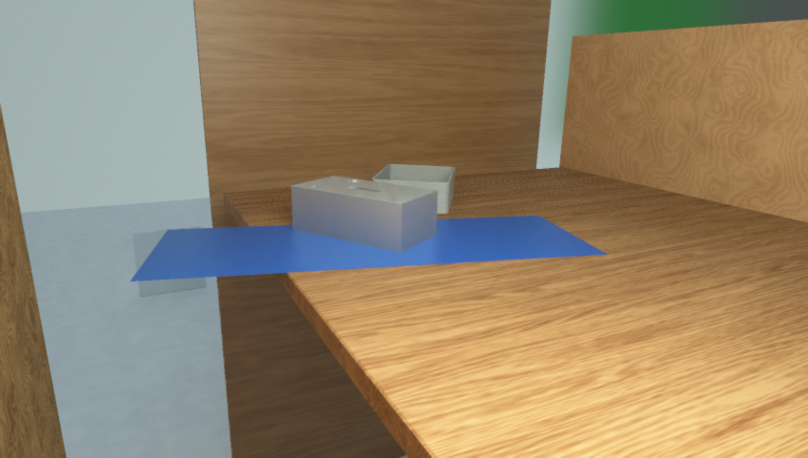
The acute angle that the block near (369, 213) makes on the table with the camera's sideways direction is 31°.
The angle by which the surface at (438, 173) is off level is 90°.
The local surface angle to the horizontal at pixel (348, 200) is 89°.
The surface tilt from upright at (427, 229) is 0°.
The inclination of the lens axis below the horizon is 16°.
